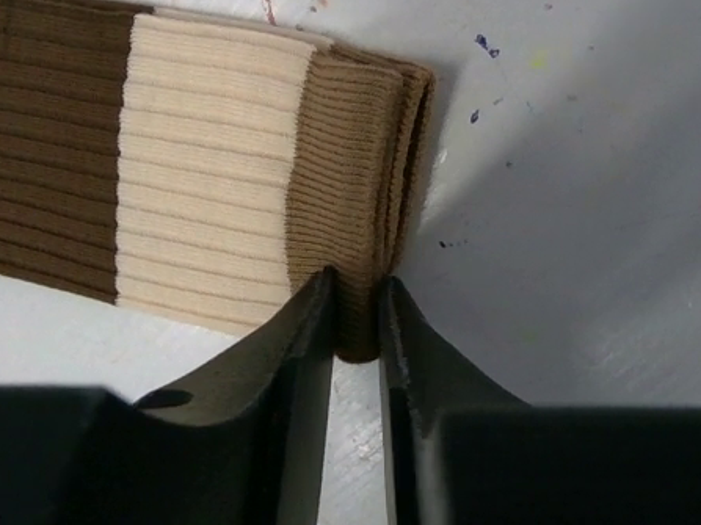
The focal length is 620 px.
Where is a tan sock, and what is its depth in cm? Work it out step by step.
Position in the image: (162, 162)
Edge pixels: (100, 298), (166, 11)
Apparent size = √((166 - 100)² + (298 - 11)²) = 294 px
Actual size ≈ 7.9 cm
Depth = focal length · actual size / apparent size = 620 · 7.9 / 294 = 16.7 cm
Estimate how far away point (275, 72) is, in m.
0.15
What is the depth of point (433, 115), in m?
0.14
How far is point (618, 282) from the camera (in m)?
0.14
